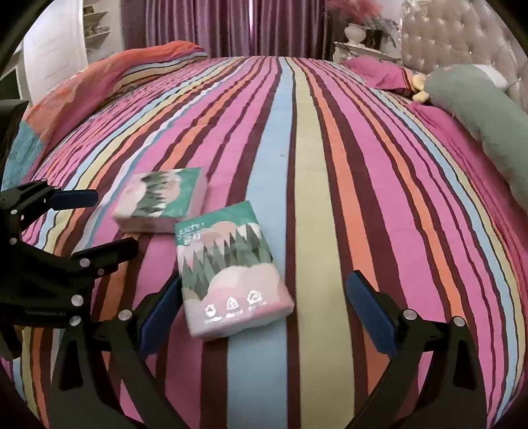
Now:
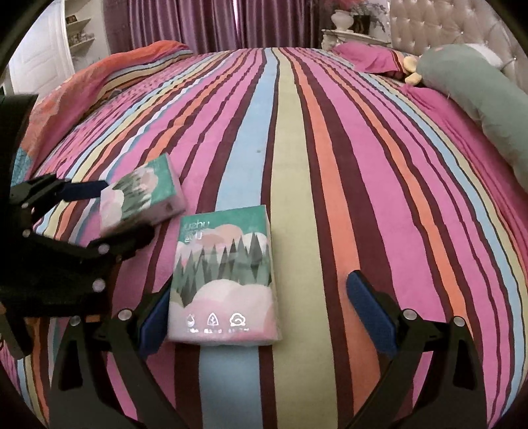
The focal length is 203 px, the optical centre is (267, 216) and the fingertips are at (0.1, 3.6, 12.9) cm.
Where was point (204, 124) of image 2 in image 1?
[228, 126]
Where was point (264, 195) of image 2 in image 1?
[289, 193]
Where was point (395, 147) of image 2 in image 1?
[401, 161]
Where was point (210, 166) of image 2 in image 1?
[237, 165]
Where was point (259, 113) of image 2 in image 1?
[280, 120]
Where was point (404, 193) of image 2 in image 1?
[408, 201]
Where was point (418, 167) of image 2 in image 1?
[421, 180]
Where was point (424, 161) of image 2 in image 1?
[427, 175]
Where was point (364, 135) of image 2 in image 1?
[374, 148]
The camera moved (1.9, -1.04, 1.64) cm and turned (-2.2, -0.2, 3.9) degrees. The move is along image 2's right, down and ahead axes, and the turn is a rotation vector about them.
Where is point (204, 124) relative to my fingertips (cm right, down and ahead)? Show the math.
Match in image 1: (228, 126)
Lens distortion: too large to triangulate
Depth by eye ≈ 22.1 cm
Right of the camera ≈ -7.7 cm
Down from the camera ≈ -11.2 cm
From the fingertips = (right, down, depth) - fingertips = (-7.7, -11.2, 22.1) - (0.1, 3.6, 12.9) = (-7.8, -14.8, 9.2) cm
Between the fingers? no
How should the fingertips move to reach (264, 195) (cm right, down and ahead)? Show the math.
Match in image 1: (289, 193)
Lens distortion: small
With the camera's turn undone = (289, 193) rotated by (2.2, 0.2, -3.9) degrees = (288, 184)
Shift in x = 288 - 264 = 24 px
Pixels from centre = 288 - 267 = 21 px
Depth = (focal length * move right - pixels from centre * move ahead) / shift = (203 * 1.9 - 21 * 1.64) / 24 = (385.7 - 34.44) / 24 = 351.26 / 24 = 14.6 cm
Right of the camera = (x - centre x) * depth / focal length = (264 - 267) * 14.6 / 203 = -0.2 cm
Down from the camera = (y - centre y) * depth / focal length = (195 - 216) * 14.6 / 203 = -1.5 cm
From the fingertips = (right, down, depth) - fingertips = (-0.2, -1.5, 14.6) - (0.1, 3.6, 12.9) = (-0.3, -5.1, 1.7) cm
Between the fingers? no
